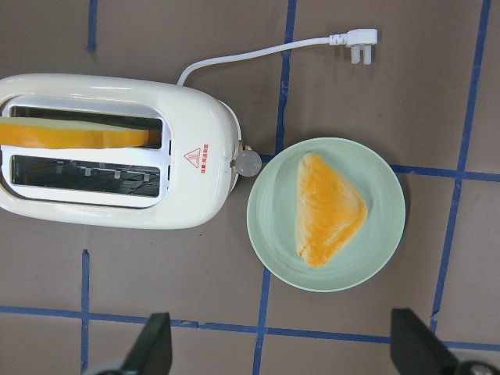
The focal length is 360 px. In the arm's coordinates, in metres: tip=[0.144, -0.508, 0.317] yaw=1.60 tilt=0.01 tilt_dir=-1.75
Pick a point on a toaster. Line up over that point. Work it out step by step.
Toaster: pixel (118, 212)
Spot straight below the gripper: (265, 210)
Offset right in the image ≈ -0.131 m
Offset up in the image ≈ 0.025 m
Image right, in the arm's axes = (cos(yaw), sin(yaw)) = (cos(1.60), sin(1.60)) = (-0.029, 1.000)
Image up, in the arm's axes = (-sin(yaw), cos(yaw)) = (-1.000, -0.029)
Move = offset right · image right + offset up · image up = -0.131 · (-0.029, 1.000) + 0.025 · (-1.000, -0.029) = (-0.021, -0.132) m
Goal = tip + move = (0.144, -0.508) + (-0.021, -0.132) = (0.123, -0.640) m
Length of the move = √((-0.021)² + (-0.132)²) = 0.134 m
Lined up before moving (within 0.02 m)? 0.134 ≥ 0.02, so no
